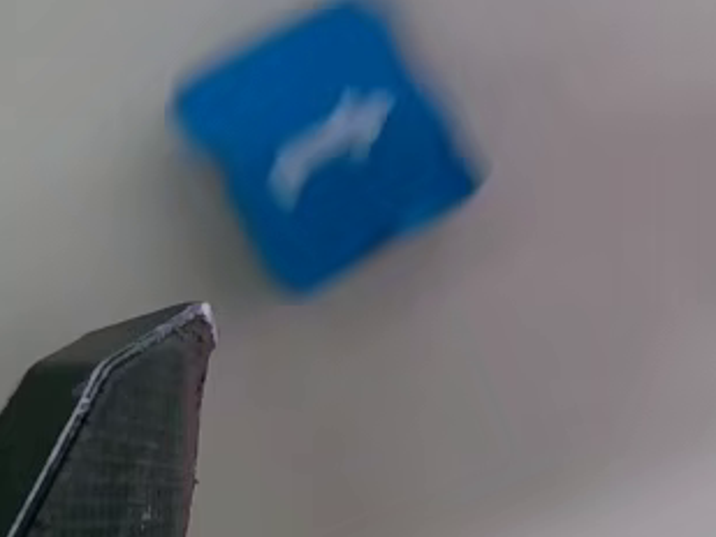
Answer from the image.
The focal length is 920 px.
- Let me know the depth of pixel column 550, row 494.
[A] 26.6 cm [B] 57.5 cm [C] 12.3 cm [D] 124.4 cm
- C
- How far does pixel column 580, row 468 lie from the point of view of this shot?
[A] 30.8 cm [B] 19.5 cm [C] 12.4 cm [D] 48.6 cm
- C
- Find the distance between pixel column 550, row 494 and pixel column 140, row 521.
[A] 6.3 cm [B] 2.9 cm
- A
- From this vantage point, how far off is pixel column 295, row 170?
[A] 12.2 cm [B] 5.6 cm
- A
